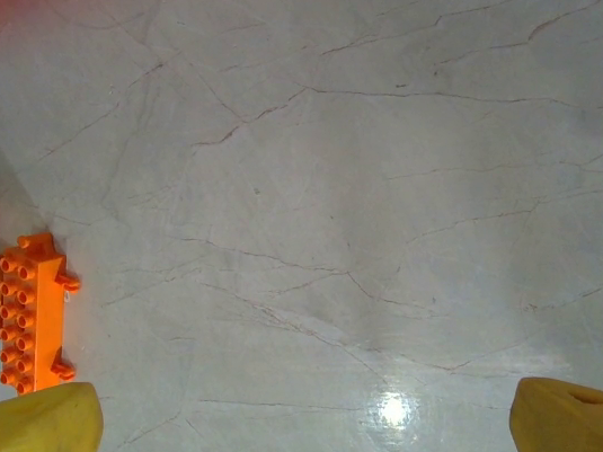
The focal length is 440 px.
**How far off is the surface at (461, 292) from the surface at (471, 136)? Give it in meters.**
0.065 meters

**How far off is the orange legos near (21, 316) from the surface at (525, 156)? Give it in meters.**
0.289 meters

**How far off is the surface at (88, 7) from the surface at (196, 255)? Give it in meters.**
0.149 meters

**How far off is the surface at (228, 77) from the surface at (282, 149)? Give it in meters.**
0.045 meters

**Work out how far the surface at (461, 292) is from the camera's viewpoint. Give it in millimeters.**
189 millimeters

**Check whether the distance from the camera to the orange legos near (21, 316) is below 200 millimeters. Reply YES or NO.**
NO

